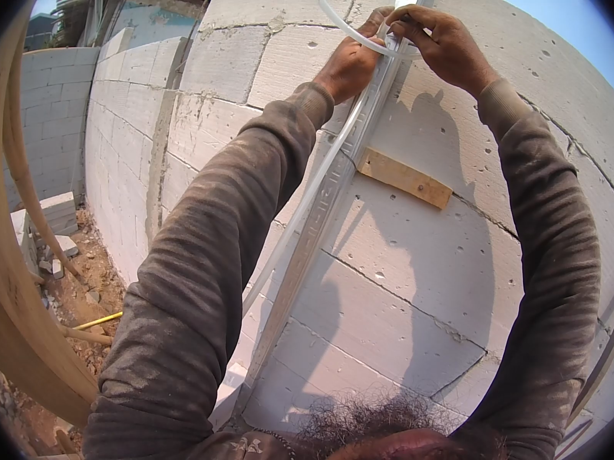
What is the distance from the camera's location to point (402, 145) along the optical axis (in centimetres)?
32.8

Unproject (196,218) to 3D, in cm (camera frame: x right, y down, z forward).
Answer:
(-9.9, -1.1, 19.6)

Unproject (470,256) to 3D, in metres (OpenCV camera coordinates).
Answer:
(0.261, 0.042, 0.311)

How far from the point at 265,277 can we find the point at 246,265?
0.03 m

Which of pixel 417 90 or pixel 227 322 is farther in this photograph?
pixel 417 90

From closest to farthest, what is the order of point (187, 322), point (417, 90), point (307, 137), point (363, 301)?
point (187, 322) → point (307, 137) → point (417, 90) → point (363, 301)

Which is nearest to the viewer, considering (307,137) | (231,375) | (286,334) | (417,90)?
(307,137)

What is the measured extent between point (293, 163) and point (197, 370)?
0.748 feet

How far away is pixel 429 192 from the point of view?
1.018 feet

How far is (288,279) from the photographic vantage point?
0.43m

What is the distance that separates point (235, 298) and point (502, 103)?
33.9 cm

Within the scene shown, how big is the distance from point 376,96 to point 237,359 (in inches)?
34.53

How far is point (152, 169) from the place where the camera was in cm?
72.6

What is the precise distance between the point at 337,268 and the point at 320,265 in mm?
35

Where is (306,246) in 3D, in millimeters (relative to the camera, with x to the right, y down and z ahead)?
(-1, 28, 396)

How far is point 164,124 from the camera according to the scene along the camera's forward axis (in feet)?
2.07

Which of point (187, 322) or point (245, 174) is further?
point (245, 174)

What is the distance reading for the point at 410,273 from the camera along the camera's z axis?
14.58 inches

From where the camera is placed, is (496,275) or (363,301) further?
(363,301)

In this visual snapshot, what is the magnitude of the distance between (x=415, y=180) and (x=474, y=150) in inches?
4.29

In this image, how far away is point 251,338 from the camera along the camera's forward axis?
65.3 centimetres

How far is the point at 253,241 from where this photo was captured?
0.24 metres

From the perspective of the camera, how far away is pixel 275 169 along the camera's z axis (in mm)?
239
